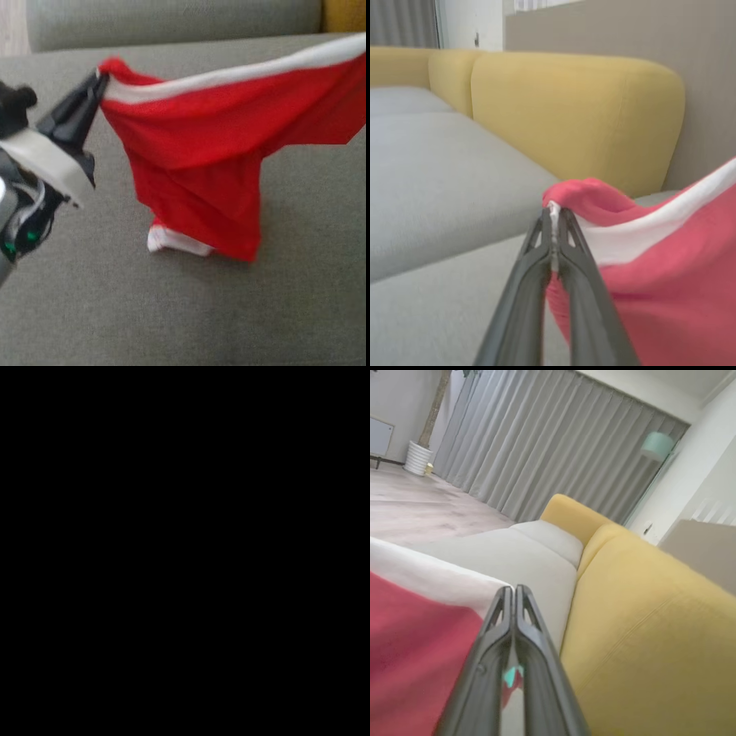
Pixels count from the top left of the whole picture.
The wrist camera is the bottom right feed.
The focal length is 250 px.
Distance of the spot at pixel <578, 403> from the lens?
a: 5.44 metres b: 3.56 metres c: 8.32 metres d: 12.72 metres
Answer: b: 3.56 metres
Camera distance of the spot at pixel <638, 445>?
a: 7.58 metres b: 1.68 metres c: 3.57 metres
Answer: c: 3.57 metres
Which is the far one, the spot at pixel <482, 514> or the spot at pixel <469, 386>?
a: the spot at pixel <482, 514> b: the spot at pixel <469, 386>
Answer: b: the spot at pixel <469, 386>
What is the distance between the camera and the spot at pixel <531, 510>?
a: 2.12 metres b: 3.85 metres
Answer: b: 3.85 metres
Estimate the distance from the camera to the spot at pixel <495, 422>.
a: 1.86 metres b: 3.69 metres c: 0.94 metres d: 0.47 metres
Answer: b: 3.69 metres
